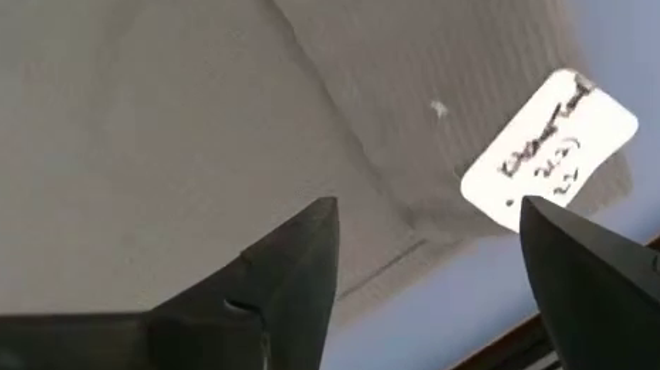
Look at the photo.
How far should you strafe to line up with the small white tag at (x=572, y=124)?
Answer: Right: 2.3 inches
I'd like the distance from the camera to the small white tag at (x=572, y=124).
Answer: 6.6 inches
